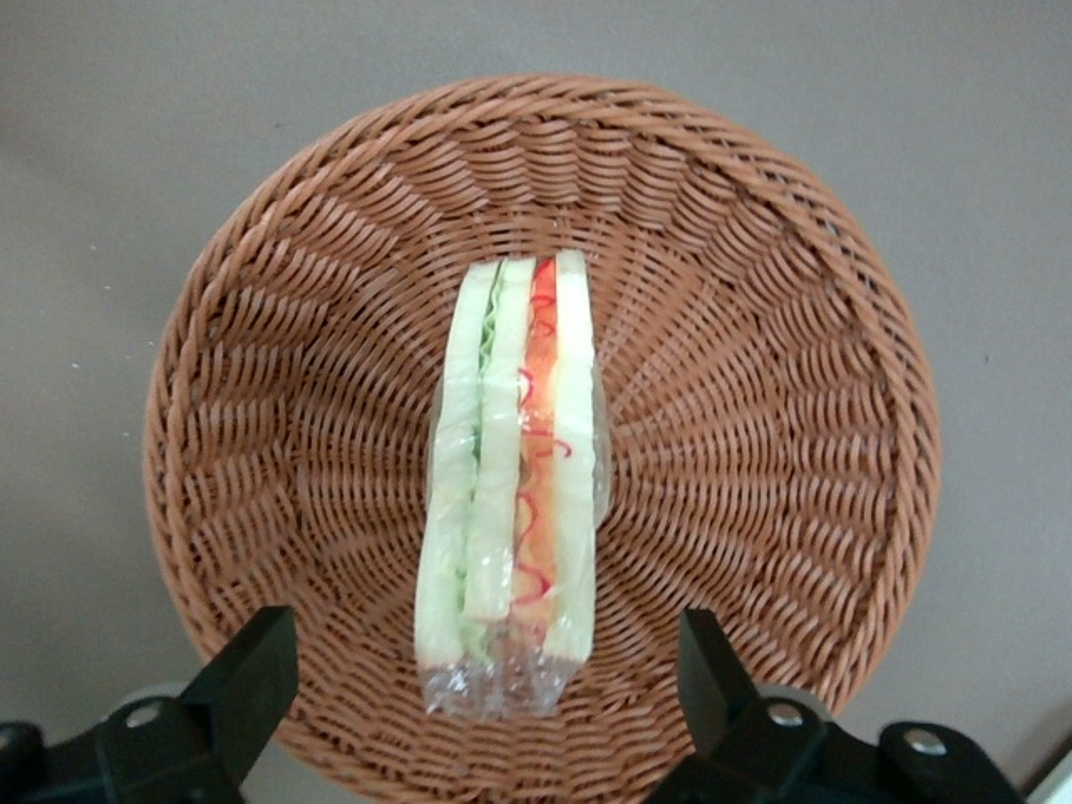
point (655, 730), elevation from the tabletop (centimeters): 3.4
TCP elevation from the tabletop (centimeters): 13.3
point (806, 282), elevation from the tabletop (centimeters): 4.1
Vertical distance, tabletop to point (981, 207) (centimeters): 0.0
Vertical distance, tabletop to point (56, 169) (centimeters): 0.0
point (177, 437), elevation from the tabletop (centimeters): 5.3
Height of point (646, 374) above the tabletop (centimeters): 1.7
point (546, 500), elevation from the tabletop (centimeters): 10.4
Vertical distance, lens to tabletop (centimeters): 28.5
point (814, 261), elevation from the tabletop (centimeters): 5.1
